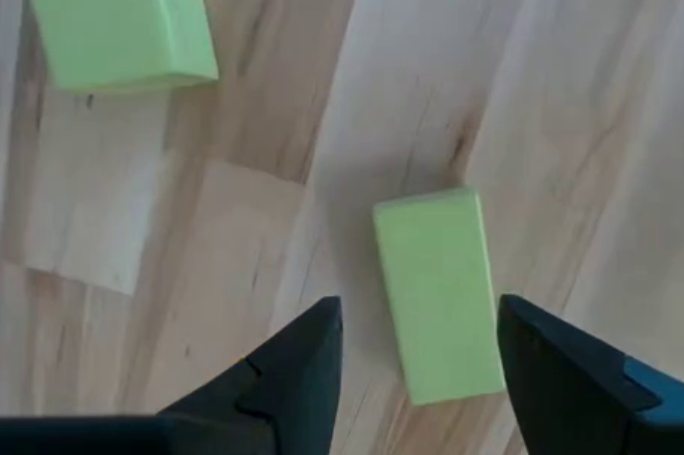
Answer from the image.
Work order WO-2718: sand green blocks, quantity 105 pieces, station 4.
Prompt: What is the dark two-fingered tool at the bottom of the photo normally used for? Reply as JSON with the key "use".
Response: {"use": "grasping and moving objects"}

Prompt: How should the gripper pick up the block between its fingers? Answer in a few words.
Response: Close gently on its long sides.

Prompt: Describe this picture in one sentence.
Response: Two light green blocks lie on a pale wooden surface, with the dark fingers of a gripper on either side of one of them.

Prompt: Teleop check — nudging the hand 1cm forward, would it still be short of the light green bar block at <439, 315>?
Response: yes

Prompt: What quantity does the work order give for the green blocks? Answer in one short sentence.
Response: The work order gives a quantity of 105 pieces.

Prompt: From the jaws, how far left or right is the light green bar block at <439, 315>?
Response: Measured left/right from the fingertips, the light green bar block at <439, 315> sits 0.6cm to the right.

